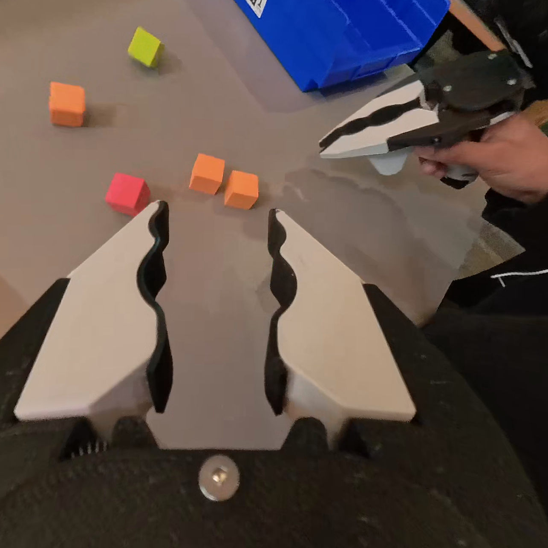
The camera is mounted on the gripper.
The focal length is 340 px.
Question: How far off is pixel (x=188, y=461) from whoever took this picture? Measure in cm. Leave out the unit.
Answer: 5

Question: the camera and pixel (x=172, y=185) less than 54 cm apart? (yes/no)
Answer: Yes

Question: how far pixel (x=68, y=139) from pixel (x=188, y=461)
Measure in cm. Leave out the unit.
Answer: 31

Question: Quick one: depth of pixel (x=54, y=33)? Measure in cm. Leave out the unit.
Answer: 30

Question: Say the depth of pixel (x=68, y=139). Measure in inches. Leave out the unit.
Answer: 11

